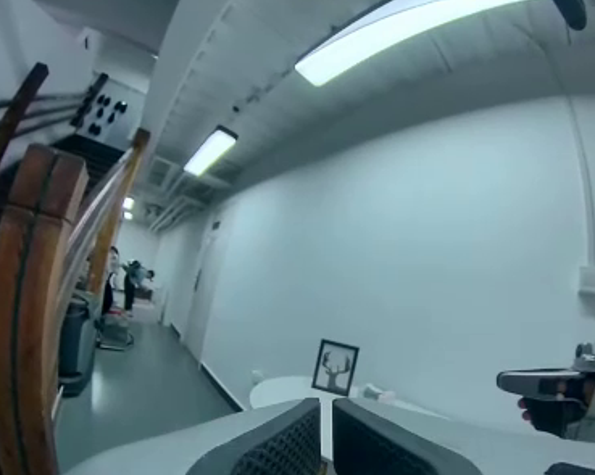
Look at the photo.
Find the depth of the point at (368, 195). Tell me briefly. 1.40 m or so.
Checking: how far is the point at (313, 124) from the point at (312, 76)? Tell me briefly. Estimated: 0.94 m.
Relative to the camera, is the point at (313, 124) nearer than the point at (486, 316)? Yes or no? no
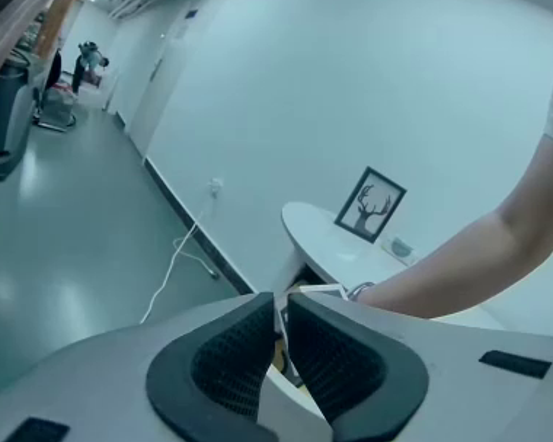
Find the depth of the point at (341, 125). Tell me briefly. 0.96 m or so.
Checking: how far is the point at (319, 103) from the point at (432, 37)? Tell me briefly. Estimated: 0.66 m.
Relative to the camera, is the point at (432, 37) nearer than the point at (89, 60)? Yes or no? yes
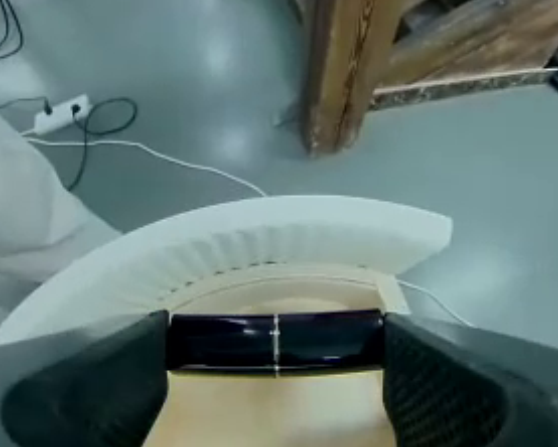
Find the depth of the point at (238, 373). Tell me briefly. 0.09 m or so.
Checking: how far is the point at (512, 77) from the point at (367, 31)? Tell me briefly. Estimated: 0.95 m.
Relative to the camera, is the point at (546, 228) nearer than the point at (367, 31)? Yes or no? no
